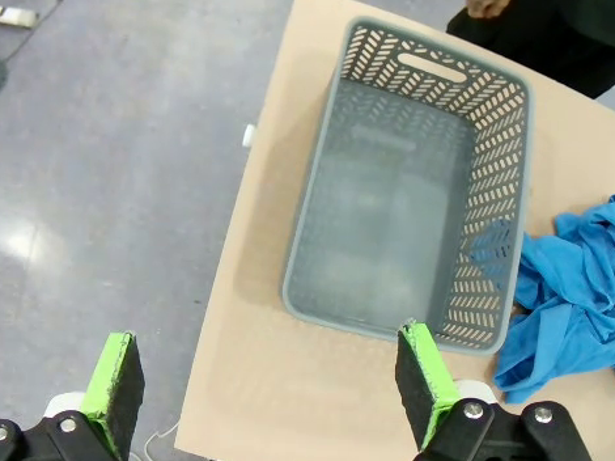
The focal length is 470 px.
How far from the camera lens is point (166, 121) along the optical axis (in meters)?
1.381

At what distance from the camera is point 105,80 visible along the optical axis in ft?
4.462

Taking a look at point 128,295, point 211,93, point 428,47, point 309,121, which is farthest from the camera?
point 211,93

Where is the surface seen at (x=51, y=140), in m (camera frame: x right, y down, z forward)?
(-0.794, -0.272, 1.307)

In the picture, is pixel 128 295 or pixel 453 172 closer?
pixel 453 172

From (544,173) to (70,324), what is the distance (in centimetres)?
125.8

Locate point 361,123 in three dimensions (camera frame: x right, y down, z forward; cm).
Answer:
(6.6, -12.7, 55.7)

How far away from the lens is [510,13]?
0.795m

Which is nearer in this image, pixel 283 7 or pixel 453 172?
pixel 453 172

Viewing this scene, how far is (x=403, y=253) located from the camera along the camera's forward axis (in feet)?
1.795

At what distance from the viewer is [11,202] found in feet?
4.130

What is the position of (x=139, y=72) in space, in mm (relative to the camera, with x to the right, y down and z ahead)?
(-533, -497, 1383)

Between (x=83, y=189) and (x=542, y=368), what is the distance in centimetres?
127.6

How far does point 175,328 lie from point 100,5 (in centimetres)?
109.8

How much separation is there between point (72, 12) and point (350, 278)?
1.434 meters

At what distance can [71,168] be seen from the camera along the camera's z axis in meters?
1.308

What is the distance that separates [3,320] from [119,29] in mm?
1003

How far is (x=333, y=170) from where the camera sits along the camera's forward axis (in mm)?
543

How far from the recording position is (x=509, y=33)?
0.830 metres

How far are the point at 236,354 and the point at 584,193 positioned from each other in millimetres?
530

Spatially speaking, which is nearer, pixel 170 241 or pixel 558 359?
pixel 558 359

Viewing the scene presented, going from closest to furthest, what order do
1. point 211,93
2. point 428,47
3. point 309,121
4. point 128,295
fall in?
1. point 428,47
2. point 309,121
3. point 128,295
4. point 211,93

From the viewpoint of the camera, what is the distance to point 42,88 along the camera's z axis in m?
1.319
